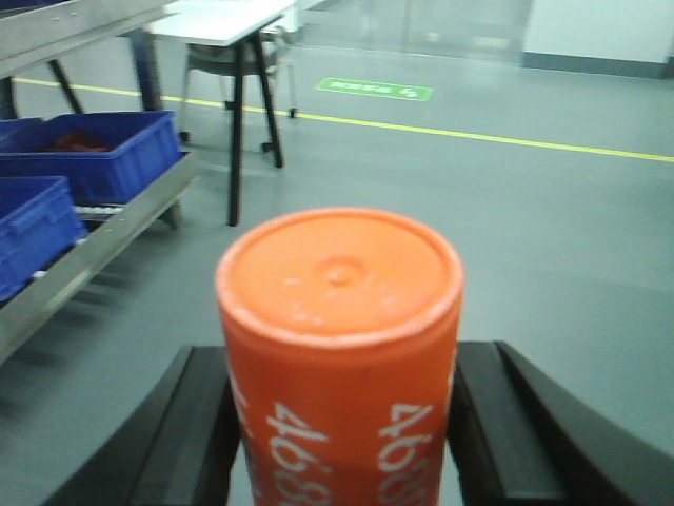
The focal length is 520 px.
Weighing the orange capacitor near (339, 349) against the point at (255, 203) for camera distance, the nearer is the orange capacitor near (339, 349).
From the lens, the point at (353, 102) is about 3.32 meters away.
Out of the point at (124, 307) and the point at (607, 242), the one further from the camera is the point at (607, 242).
